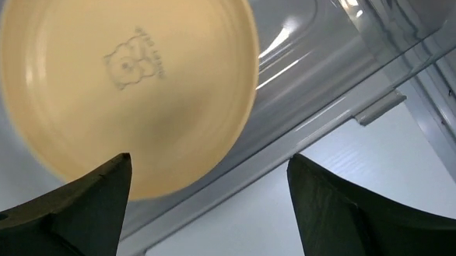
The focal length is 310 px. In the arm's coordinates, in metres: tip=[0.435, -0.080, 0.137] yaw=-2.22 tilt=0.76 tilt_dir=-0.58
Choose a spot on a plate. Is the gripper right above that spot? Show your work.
Plate: pixel (127, 38)
Where the gripper would land: (216, 136)
Error right in the picture ≈ -0.068 m
Error up in the picture ≈ 0.071 m
Picture right, in the arm's axes = (cos(yaw), sin(yaw)) = (cos(-2.22), sin(-2.22)) = (-0.605, -0.797)
Picture up, in the arm's axes = (-sin(yaw), cos(yaw)) = (0.797, -0.605)
Move = error right × picture right + error up × picture up = -0.068 × (-0.605, -0.797) + 0.071 × (0.797, -0.605) = (0.098, 0.011) m
Target = tip + move = (0.435, -0.080) + (0.098, 0.011) = (0.533, -0.069) m
Length of the move = √(0.098² + 0.011²) = 0.099 m
Lined up (within 0.02 m)? 0.099 ≥ 0.02, so no
